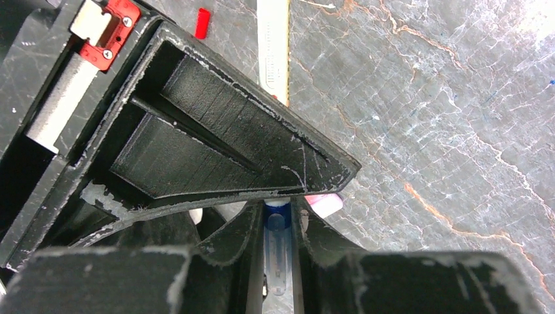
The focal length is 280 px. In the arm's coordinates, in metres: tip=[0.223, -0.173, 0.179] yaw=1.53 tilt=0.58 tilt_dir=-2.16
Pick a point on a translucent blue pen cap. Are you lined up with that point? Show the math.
Translucent blue pen cap: at (278, 239)
Where the gripper would land: (363, 90)
Offset right in the image: about 0.016 m (measured parallel to the ground, though from here the point appears left of the landing spot)
Offset up in the image: about 0.001 m
Image right, in the arm's axes = (cos(yaw), sin(yaw)) = (cos(1.53), sin(1.53)) = (0.041, 0.999)
Image up, in the arm's axes = (-sin(yaw), cos(yaw)) = (-0.999, 0.041)
Move = offset right * image right + offset up * image up = 0.016 * (0.041, 0.999) + 0.001 * (-0.999, 0.041) = (0.000, 0.016) m
Target = tip + move = (0.223, -0.173) + (0.000, 0.016) = (0.223, -0.157) m
Length of the move = sqrt(0.000^2 + 0.016^2) = 0.016 m
Lined up (within 0.02 m)? 0.016 < 0.02, so yes
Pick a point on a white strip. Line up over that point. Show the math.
White strip: at (273, 46)
Where the gripper would land: (363, 90)
Offset right in the image: about 0.003 m
Offset up in the image: about 0.076 m
Image right, in the arm's axes = (cos(yaw), sin(yaw)) = (cos(1.53), sin(1.53)) = (0.041, 0.999)
Image up, in the arm's axes = (-sin(yaw), cos(yaw)) = (-0.999, 0.041)
Move = offset right * image right + offset up * image up = 0.003 * (0.041, 0.999) + 0.076 * (-0.999, 0.041) = (-0.076, 0.006) m
Target = tip + move = (0.223, -0.173) + (-0.076, 0.006) = (0.147, -0.167) m
Length of the move = sqrt((-0.076)^2 + 0.006^2) = 0.076 m
Lined up already (within 0.02 m)? 0.076 >= 0.02, so no
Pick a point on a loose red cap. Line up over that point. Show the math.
Loose red cap: at (203, 22)
Where the gripper would land: (363, 90)
Offset right in the image: about -0.182 m
Offset up in the image: about 0.050 m
Image right, in the arm's axes = (cos(yaw), sin(yaw)) = (cos(1.53), sin(1.53)) = (0.041, 0.999)
Image up, in the arm's axes = (-sin(yaw), cos(yaw)) = (-0.999, 0.041)
Move = offset right * image right + offset up * image up = -0.182 * (0.041, 0.999) + 0.050 * (-0.999, 0.041) = (-0.057, -0.180) m
Target = tip + move = (0.223, -0.173) + (-0.057, -0.180) = (0.166, -0.353) m
Length of the move = sqrt((-0.057)^2 + (-0.180)^2) = 0.189 m
Lined up already (within 0.02 m)? 0.189 >= 0.02, so no
